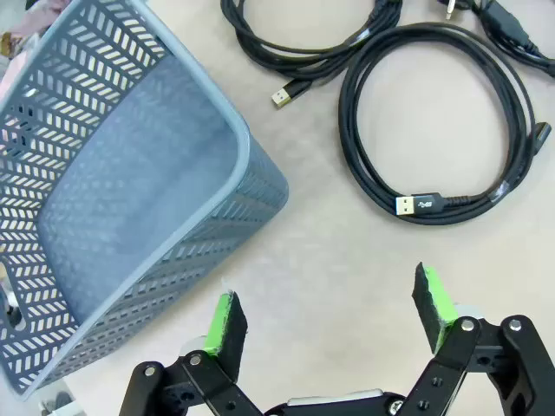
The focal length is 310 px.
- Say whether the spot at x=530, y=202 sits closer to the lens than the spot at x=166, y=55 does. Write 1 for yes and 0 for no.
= 1
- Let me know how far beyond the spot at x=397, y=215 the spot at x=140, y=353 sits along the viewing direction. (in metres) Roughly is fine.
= 0.07
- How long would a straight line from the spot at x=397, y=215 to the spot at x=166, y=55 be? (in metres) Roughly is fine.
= 0.27
